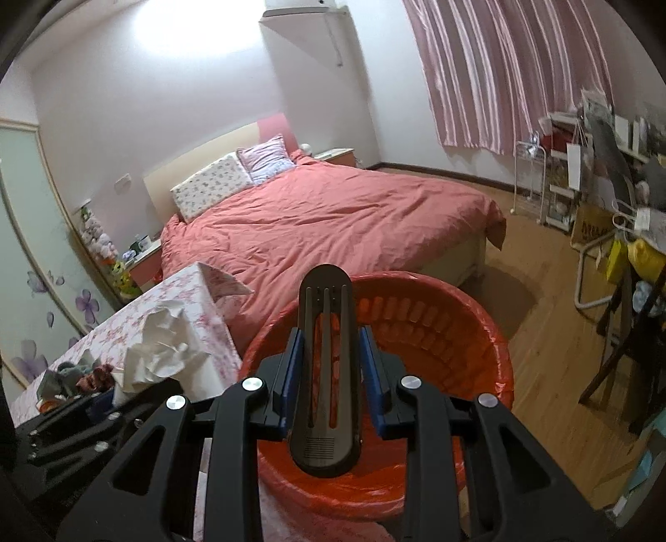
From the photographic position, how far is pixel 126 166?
1.562m

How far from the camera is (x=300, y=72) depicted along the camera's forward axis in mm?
2055

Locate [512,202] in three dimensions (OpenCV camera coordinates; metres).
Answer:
(1.445, -0.552, 1.647)

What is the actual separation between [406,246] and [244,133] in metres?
1.989

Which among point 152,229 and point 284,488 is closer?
point 284,488

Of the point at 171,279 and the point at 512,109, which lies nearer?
the point at 171,279

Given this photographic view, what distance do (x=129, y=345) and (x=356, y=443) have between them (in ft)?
1.422

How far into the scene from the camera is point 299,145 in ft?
7.788

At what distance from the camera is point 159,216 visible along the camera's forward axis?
72.42 inches

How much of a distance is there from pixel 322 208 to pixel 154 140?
178.3 cm

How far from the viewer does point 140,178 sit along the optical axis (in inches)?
66.38

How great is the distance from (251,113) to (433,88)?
1.709m

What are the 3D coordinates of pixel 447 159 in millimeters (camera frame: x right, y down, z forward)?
(1143, -1117, 2221)

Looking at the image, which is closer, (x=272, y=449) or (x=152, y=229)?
(x=272, y=449)

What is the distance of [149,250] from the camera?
171.2 centimetres

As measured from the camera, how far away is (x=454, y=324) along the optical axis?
26.3 cm

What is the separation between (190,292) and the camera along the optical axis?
0.400 metres
